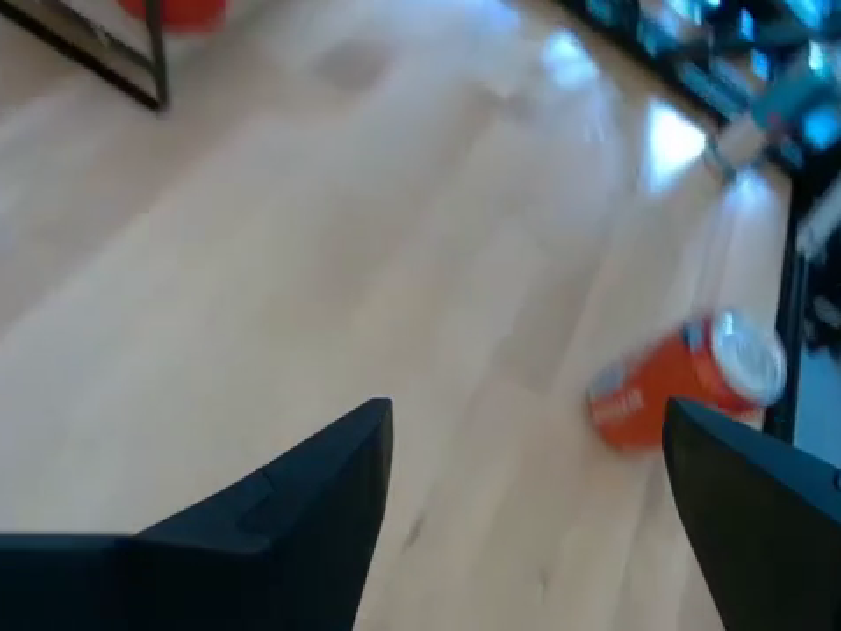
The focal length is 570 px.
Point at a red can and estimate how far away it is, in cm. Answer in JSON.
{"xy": [713, 362], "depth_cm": 31.1}
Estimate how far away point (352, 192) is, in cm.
40.8
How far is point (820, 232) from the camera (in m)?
0.609
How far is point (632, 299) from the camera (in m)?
0.478
